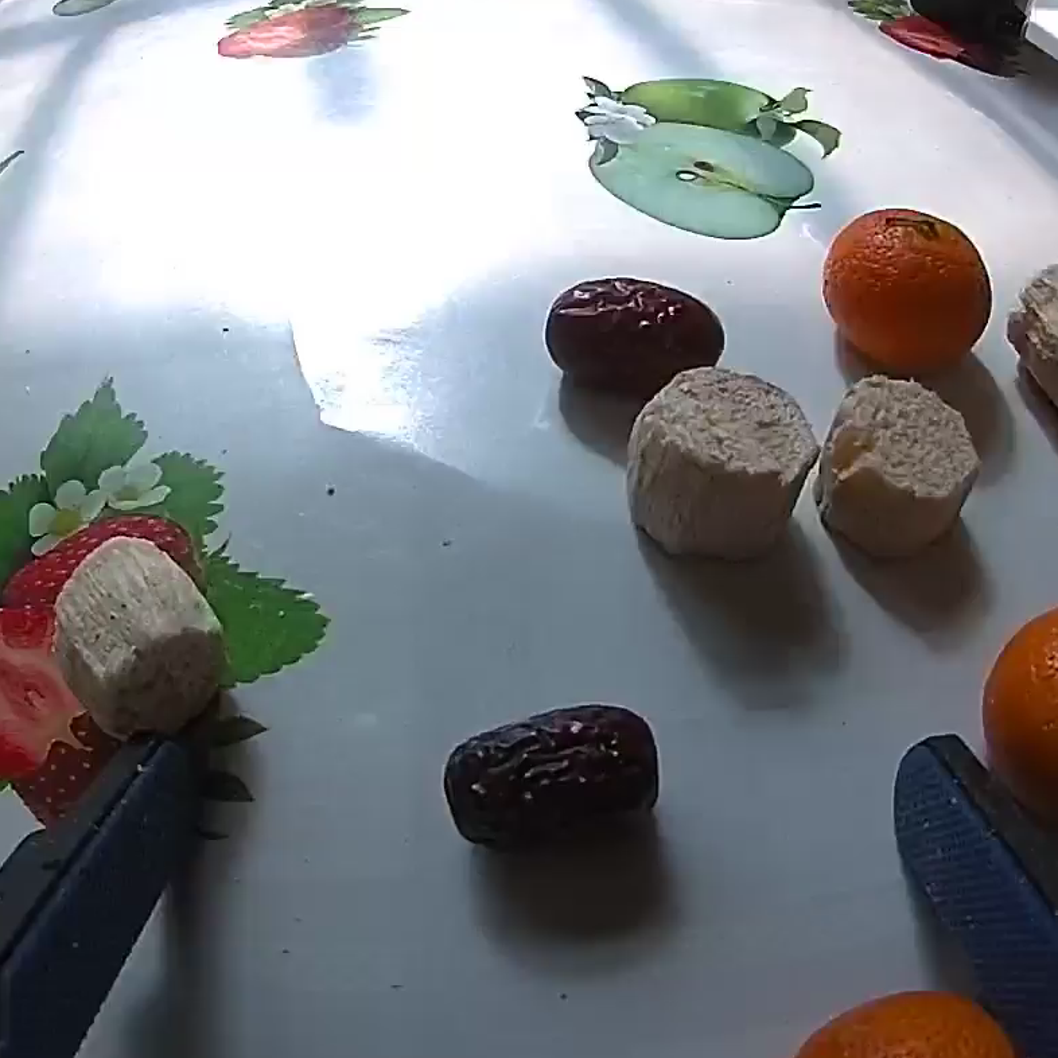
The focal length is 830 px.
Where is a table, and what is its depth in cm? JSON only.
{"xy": [351, 346], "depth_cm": 16.2}
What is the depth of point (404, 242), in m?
0.182
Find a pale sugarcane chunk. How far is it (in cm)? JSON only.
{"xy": [136, 634], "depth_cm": 9.9}
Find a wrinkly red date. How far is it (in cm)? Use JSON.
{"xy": [552, 777], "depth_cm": 9.6}
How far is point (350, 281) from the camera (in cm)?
17.3
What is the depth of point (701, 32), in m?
0.262
